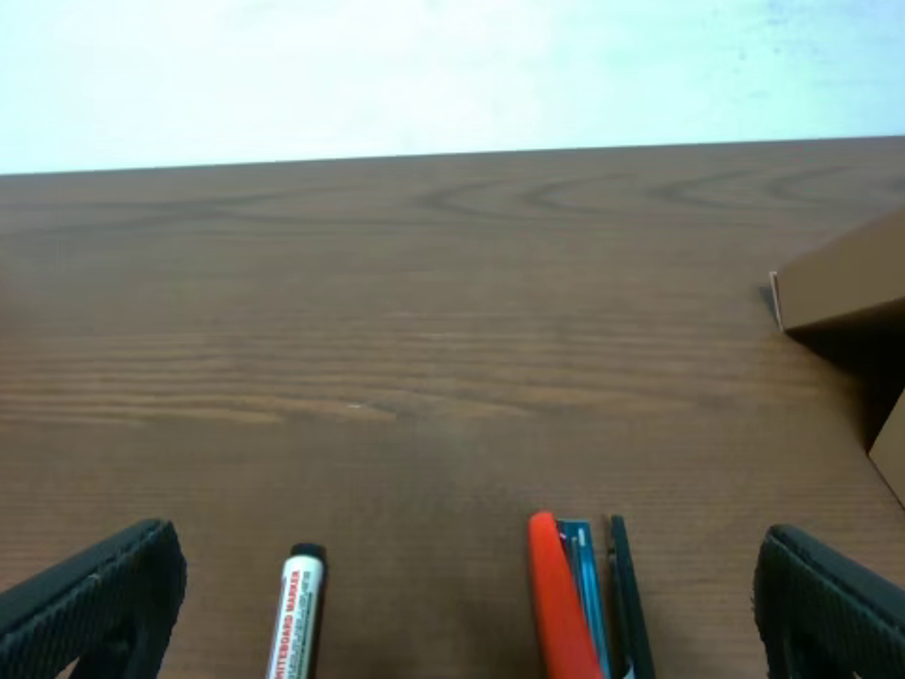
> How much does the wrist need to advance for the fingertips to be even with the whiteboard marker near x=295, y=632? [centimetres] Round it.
That'd be 9 centimetres.
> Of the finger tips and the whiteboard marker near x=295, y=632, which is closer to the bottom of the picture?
The whiteboard marker near x=295, y=632 is nearer the bottom of the picture than the finger tips.
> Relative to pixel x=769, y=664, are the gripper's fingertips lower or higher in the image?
The gripper's fingertips are higher in the image.
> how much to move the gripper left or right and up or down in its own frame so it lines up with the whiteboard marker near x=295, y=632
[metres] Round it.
Shift 0.06 metres to the left and 0.13 metres down.
